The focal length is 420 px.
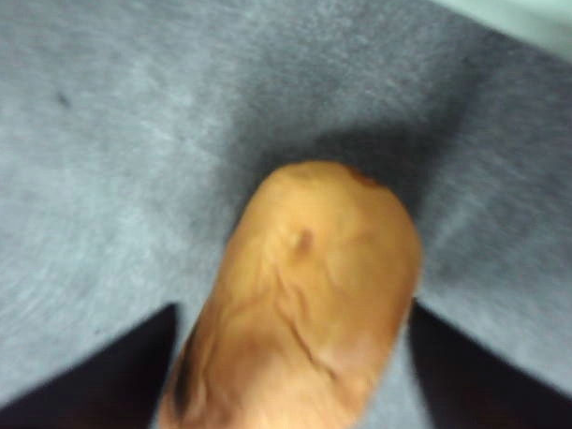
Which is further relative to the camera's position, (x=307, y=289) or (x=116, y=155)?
(x=116, y=155)

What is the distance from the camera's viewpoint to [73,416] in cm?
7.4

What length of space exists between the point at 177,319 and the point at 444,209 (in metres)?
0.085

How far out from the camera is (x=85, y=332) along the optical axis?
0.517ft

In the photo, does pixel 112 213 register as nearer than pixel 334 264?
No

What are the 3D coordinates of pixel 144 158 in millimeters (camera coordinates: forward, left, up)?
(136, 45, 18)

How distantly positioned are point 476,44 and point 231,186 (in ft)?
0.264

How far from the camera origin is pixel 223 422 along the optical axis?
9.0cm

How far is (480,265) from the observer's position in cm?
12.9

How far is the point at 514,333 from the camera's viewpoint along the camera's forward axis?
0.133m

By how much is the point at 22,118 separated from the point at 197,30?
6.6 centimetres

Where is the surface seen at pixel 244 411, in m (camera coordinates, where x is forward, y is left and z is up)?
(0.088, 0.009, -0.041)

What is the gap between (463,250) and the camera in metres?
0.128

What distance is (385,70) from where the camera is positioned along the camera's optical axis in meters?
0.118

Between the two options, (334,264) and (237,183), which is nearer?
(334,264)

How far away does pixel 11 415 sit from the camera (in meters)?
0.070

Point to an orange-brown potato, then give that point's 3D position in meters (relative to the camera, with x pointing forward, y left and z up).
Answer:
[300, 300], at (0.086, -0.003, -0.018)

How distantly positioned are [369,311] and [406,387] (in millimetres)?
74
